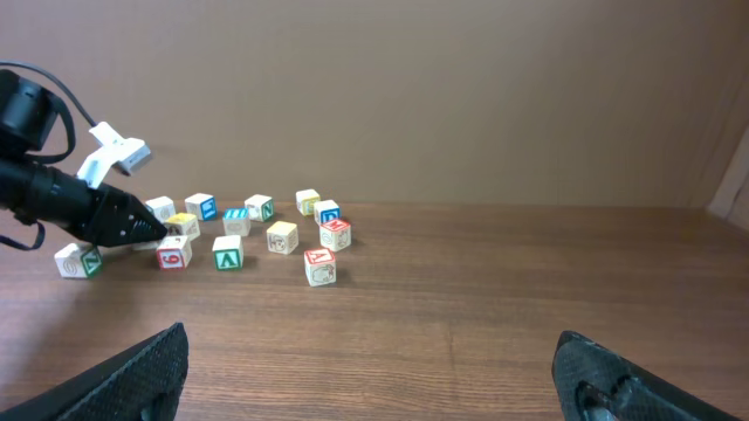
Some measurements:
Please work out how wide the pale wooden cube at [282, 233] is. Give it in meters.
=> My estimate is 0.039 meters.
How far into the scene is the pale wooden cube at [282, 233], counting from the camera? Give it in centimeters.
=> 48.4 centimeters, roughly.
